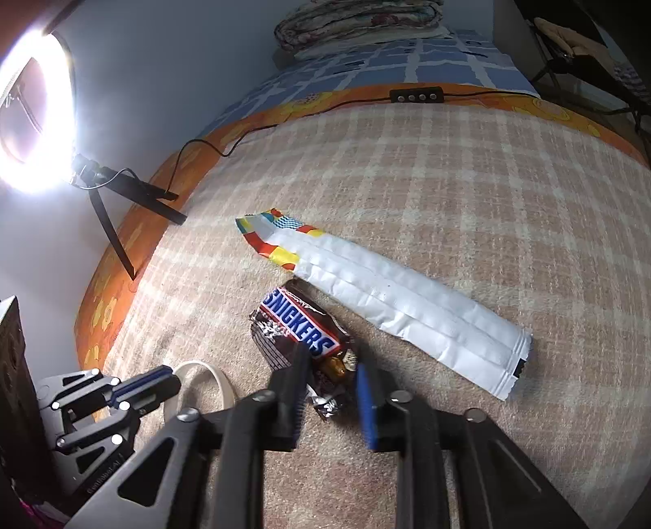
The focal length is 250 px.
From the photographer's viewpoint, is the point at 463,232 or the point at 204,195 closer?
the point at 463,232

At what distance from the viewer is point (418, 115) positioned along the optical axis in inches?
8.03

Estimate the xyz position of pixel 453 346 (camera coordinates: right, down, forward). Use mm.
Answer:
(56, 28, 99)

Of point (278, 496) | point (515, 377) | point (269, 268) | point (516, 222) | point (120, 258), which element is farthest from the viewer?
point (120, 258)

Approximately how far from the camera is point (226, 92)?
2.416ft

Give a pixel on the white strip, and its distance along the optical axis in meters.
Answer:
[211,379], 0.154 meters

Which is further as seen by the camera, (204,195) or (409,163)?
(204,195)

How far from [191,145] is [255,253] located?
60.4cm

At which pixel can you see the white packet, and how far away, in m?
[407, 309], 0.115 m

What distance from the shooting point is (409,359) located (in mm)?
118

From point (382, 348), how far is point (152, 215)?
0.489m

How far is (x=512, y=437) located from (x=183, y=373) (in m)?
0.220

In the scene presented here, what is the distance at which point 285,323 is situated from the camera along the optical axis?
0.446ft

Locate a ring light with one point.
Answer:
[36,121]

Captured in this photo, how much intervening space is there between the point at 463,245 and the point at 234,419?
0.145 metres

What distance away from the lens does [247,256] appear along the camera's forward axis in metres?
0.195

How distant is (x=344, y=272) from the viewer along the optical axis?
13.6 centimetres

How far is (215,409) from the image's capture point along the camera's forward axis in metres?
0.141

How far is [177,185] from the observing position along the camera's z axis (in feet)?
1.311

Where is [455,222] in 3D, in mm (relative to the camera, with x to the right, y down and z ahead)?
(82, -39, 143)
